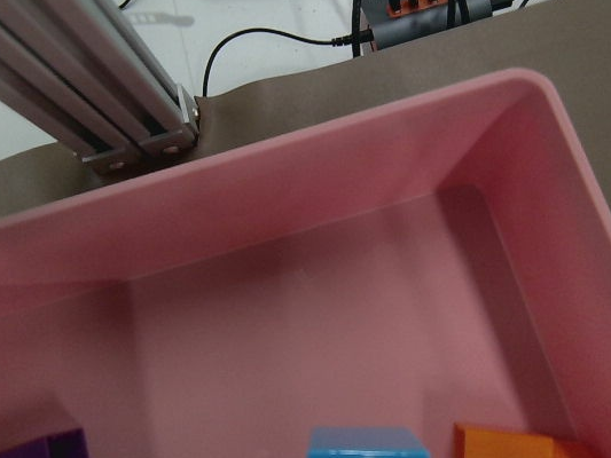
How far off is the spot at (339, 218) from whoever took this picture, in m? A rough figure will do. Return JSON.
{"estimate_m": 0.28}
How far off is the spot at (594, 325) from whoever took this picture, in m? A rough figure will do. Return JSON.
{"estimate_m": 0.22}
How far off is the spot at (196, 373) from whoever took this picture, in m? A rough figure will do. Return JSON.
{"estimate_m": 0.27}
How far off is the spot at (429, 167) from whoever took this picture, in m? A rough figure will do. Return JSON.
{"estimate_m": 0.28}
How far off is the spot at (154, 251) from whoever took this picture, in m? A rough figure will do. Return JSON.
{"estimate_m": 0.28}
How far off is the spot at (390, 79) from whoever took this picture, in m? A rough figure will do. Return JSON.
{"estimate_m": 0.29}
